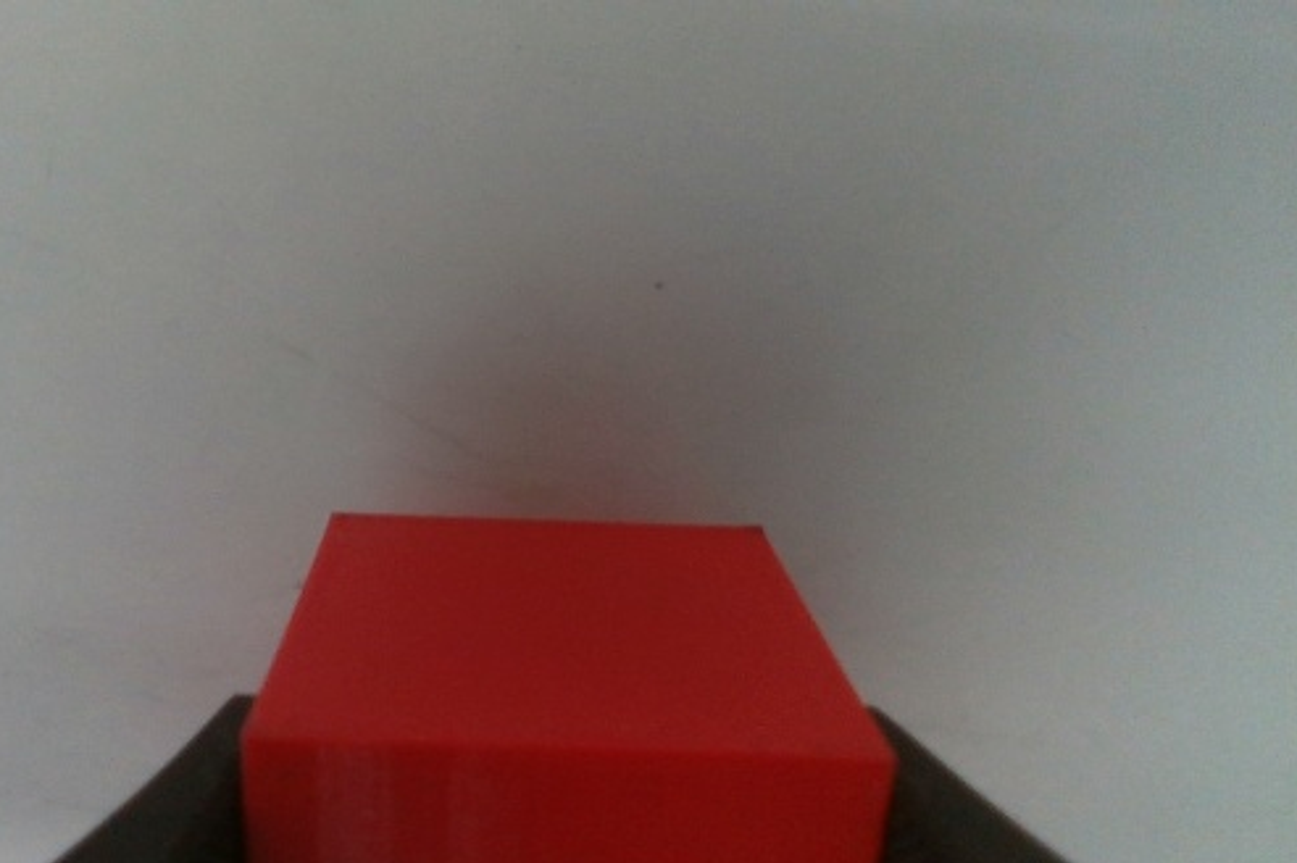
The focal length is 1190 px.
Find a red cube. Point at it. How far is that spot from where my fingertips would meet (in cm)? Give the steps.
Where the fingertips would meet: pixel (545, 791), depth ≈ 11.9 cm
Red cube: pixel (569, 761), depth ≈ 9.0 cm
Ahead = object depth − fingertip depth = 9.0 − 11.9 = -2.9 cm
Right of the fingertips ≈ 0.0 cm
Down from the fingertips ≈ -1.0 cm
Total distance = √(ahead² + right² + down²) = √((-2.9)² + 0.0² + (-1.0)²) = 3.1 cm
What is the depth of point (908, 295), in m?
0.142
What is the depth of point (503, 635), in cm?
10.7
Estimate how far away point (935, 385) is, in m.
0.145
